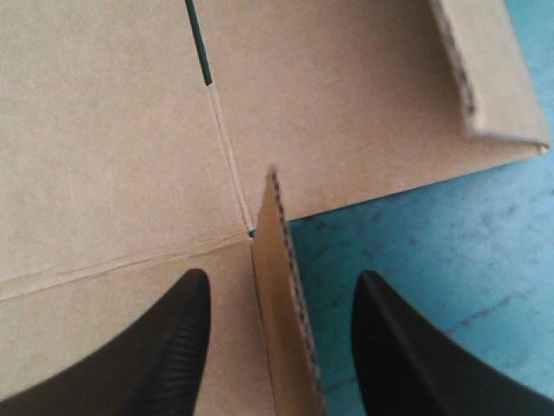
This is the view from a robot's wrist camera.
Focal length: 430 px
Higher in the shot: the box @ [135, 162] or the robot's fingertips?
the box @ [135, 162]
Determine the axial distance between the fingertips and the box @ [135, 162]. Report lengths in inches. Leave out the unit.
2.8
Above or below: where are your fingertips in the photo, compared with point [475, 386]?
above
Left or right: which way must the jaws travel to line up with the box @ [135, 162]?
left
